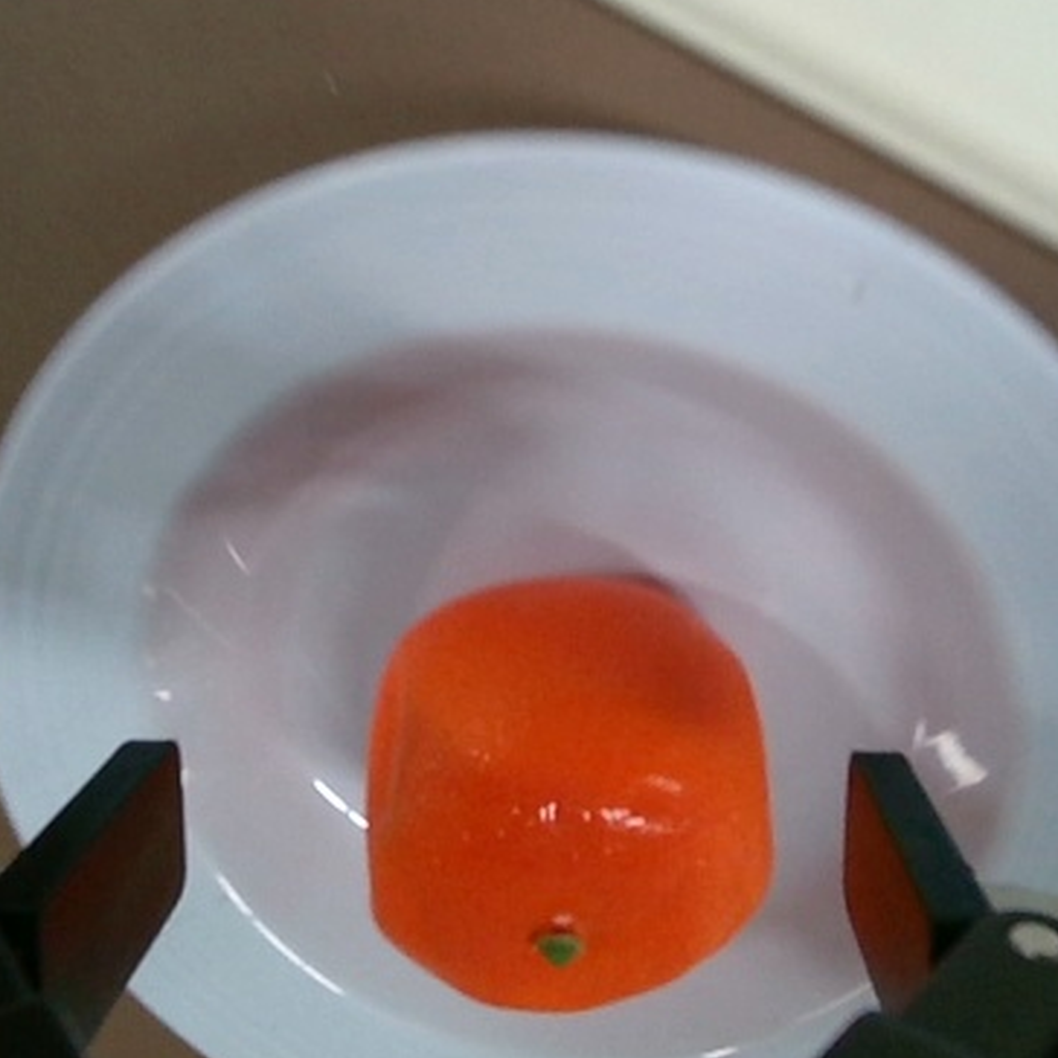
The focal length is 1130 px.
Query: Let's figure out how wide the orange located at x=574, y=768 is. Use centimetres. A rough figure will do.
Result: My estimate is 6 centimetres.
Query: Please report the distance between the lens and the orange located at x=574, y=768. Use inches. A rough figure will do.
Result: The depth is 7 inches.
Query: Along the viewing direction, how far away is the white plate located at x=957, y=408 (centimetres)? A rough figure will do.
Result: It's about 18 centimetres away.
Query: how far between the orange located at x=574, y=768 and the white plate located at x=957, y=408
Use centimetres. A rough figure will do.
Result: I get 8 centimetres.
